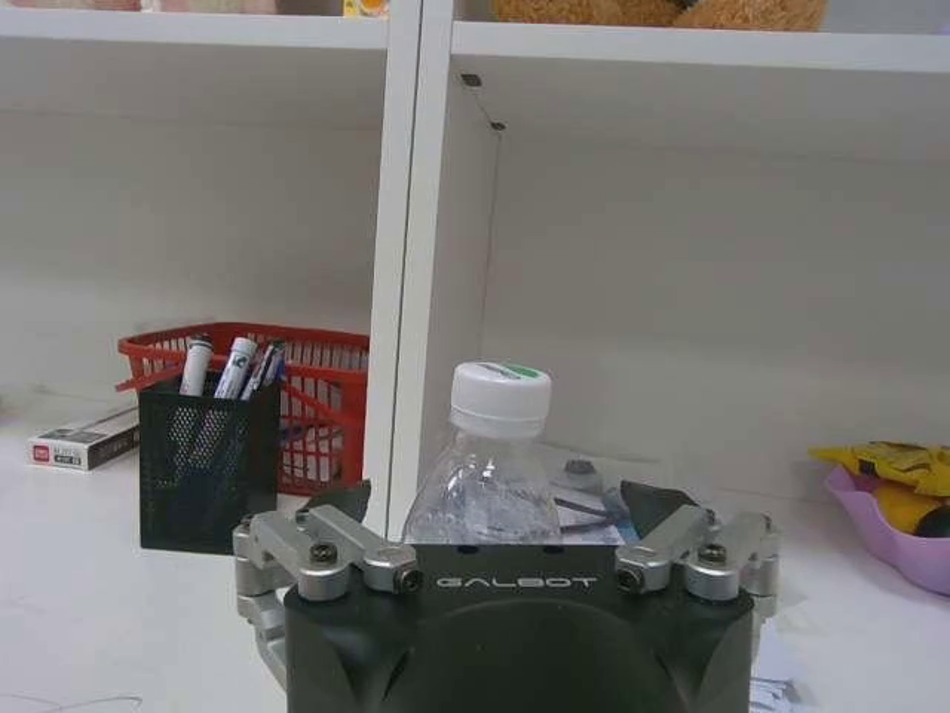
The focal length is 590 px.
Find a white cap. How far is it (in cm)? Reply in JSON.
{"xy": [499, 400], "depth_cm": 18.1}
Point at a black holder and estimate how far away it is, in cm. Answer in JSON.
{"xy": [210, 452], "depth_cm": 37.8}
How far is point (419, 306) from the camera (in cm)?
36.7
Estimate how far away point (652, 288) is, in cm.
56.8
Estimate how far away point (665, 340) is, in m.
0.57
